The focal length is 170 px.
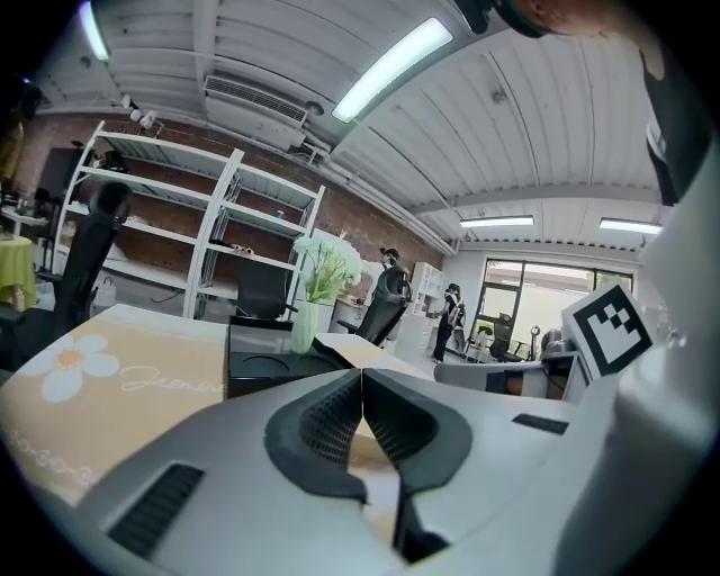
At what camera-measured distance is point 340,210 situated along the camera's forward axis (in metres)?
2.63

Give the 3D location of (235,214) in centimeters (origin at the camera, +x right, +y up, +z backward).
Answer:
(-139.9, 82.2, -156.5)

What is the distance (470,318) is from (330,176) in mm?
4181

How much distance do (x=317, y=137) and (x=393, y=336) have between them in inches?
132.55

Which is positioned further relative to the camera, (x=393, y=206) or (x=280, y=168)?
(x=393, y=206)

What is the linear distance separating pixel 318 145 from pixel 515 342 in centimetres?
504.3

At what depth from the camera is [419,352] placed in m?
3.23

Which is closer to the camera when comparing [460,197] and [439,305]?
[460,197]

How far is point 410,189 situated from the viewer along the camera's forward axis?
269.5cm

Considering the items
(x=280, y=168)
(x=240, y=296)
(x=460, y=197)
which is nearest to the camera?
(x=240, y=296)

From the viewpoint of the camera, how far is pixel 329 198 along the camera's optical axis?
2.48 meters

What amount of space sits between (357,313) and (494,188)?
2752 mm

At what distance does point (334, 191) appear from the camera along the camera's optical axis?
251.4 centimetres

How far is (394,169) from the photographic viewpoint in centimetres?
229.5

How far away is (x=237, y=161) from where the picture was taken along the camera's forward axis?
122.3cm

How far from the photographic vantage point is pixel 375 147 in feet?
6.35

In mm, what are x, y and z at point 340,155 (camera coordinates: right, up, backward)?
(-316, 2054, -2245)

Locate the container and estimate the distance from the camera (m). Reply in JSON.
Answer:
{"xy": [276, 362], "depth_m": 0.276}
